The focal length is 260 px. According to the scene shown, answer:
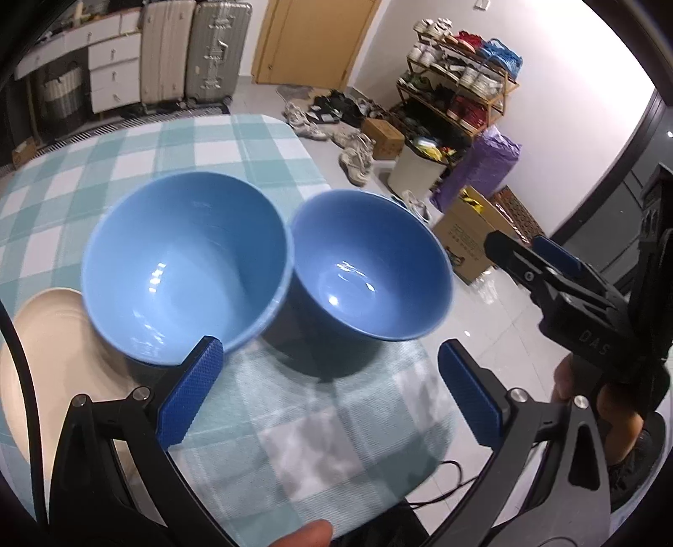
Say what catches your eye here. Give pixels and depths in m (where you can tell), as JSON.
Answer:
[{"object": "single blue bowl", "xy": [370, 265], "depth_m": 0.369}, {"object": "cream plate", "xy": [38, 358]}, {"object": "checked tablecloth", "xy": [181, 143], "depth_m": 0.463}]

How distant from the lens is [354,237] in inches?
14.38

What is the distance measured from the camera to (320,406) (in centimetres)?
26.0

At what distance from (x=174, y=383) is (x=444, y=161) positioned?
1625 millimetres

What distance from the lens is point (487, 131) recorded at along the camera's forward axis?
1.257 meters

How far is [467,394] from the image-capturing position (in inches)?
3.15

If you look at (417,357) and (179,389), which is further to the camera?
(417,357)

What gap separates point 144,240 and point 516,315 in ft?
5.674

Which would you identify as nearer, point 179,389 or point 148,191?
point 179,389

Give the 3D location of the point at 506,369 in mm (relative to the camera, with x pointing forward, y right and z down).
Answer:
(991, 885, 538)

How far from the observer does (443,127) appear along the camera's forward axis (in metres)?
1.638

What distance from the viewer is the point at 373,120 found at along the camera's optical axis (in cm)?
171.4

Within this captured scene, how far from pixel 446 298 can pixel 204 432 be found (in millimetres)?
310

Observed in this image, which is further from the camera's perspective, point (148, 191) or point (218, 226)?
point (218, 226)

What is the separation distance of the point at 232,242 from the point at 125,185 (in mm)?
302

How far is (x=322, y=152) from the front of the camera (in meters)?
1.525

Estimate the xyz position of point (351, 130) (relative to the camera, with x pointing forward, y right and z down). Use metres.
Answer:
(1.819, 0.161, -1.039)

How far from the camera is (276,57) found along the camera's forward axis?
73.69 inches
